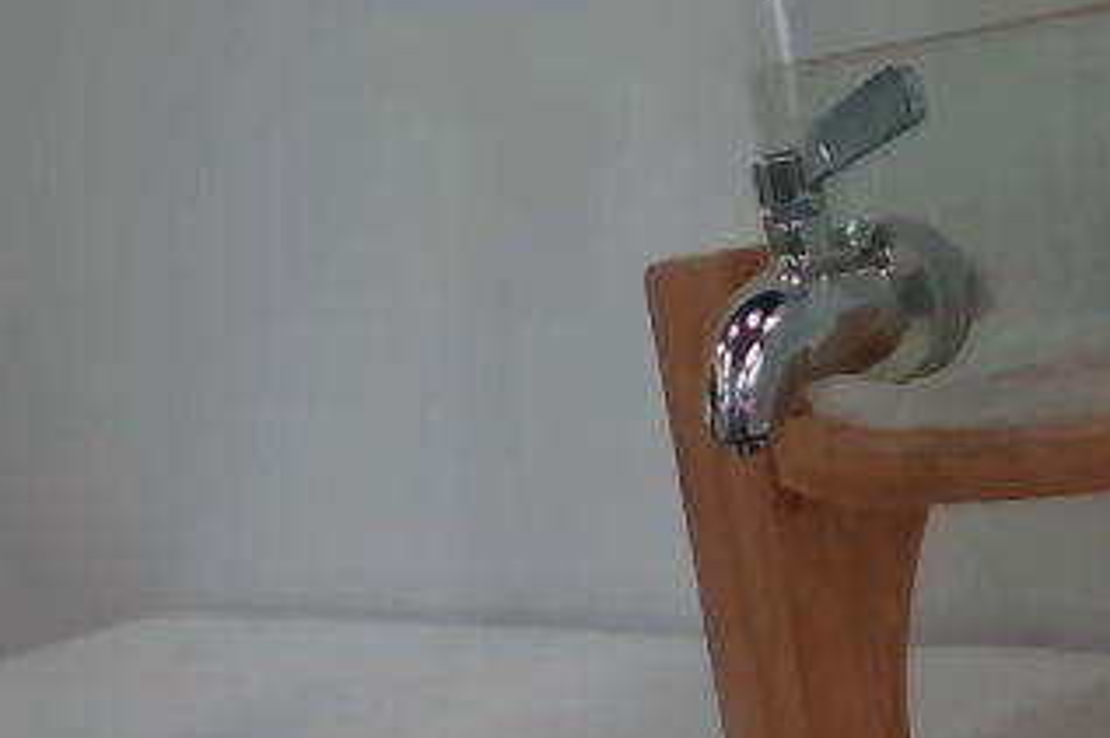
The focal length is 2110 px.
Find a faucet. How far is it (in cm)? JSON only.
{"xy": [877, 292], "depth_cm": 41.5}
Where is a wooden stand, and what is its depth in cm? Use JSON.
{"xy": [807, 526], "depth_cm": 48.2}
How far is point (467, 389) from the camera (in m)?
0.787
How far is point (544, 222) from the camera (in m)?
0.744
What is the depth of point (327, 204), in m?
0.817
